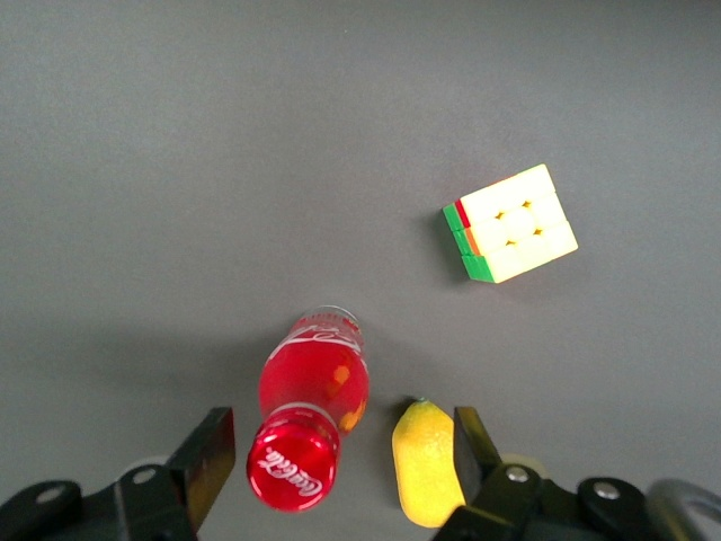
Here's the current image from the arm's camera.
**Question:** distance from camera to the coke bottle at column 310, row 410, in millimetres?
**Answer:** 141mm

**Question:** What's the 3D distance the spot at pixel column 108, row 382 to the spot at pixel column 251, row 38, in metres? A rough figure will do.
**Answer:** 0.26m

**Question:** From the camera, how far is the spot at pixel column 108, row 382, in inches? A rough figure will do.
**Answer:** 12in

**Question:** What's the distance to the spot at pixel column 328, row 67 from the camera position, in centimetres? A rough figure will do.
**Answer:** 30cm

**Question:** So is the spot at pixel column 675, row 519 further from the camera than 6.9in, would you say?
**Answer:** no

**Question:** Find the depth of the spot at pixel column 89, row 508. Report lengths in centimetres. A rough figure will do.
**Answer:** 10cm

